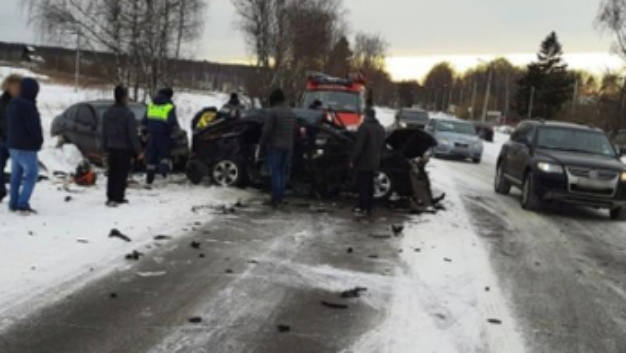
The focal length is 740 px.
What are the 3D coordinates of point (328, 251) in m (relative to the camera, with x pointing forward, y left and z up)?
(8.83, -0.17, -0.89)

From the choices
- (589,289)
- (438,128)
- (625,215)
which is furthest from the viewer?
(438,128)

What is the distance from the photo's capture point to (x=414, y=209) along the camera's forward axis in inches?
504

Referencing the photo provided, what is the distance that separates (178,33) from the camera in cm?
3529

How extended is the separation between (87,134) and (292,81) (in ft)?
137

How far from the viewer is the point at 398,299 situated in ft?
21.9

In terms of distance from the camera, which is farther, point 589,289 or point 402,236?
point 402,236

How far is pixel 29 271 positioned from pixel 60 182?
634 cm

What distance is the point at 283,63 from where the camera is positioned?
5352cm

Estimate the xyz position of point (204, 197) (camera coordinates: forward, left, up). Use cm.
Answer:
(1284, 190, -37)

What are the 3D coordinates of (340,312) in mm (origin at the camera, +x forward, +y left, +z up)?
(6173, -229, -1140)

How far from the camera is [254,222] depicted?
10690 mm

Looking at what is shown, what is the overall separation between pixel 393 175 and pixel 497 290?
6.07m

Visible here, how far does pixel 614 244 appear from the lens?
1082cm

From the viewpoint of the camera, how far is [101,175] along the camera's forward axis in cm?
1453

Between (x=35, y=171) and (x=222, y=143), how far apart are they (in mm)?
4902

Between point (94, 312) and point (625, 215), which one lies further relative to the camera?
point (625, 215)

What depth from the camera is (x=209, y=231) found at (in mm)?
9698

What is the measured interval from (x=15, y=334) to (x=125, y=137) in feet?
21.2

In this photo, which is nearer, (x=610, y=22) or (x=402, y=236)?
(x=402, y=236)

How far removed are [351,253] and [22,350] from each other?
4712 mm

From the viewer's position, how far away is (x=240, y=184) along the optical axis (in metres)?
14.4

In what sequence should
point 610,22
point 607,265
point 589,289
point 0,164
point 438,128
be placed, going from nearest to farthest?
point 589,289, point 607,265, point 0,164, point 438,128, point 610,22
